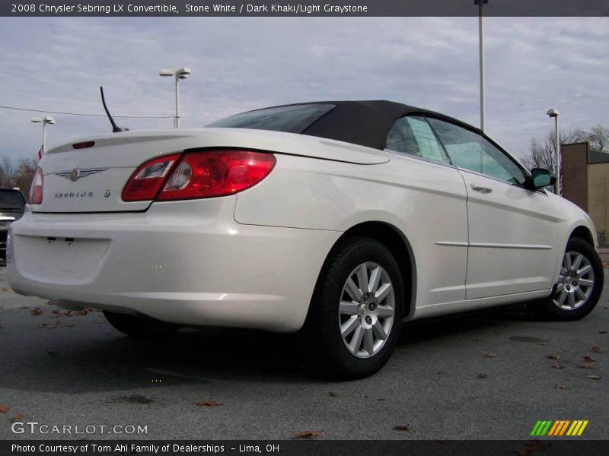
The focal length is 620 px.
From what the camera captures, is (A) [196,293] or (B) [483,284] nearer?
(A) [196,293]

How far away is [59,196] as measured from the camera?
11.1 ft

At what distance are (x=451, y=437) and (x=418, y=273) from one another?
1361mm

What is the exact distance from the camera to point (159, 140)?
3062 mm

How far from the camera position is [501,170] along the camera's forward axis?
16.2 feet

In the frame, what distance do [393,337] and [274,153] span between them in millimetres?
1332

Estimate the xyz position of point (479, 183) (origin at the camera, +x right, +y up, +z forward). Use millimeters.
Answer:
(1248, 317, 4418)

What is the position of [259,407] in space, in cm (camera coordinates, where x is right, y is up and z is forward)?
(-21, -84, 290)

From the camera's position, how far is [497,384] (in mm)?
3381

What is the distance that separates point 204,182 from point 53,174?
3.67 ft

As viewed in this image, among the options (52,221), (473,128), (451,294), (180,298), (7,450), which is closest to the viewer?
(7,450)

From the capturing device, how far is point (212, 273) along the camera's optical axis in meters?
2.82

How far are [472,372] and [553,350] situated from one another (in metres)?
0.99

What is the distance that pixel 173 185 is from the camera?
9.70 feet

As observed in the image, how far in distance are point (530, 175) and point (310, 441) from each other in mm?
3525

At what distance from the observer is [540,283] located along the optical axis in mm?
5070

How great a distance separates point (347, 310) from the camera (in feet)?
10.9

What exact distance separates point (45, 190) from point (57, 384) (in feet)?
3.57

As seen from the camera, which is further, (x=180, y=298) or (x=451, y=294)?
(x=451, y=294)

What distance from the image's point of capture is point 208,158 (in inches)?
116

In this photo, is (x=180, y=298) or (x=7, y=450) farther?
(x=180, y=298)

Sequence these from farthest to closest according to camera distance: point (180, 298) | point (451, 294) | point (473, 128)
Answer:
point (473, 128) → point (451, 294) → point (180, 298)

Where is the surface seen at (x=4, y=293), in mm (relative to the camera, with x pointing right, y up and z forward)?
(-3503, -768, 7246)
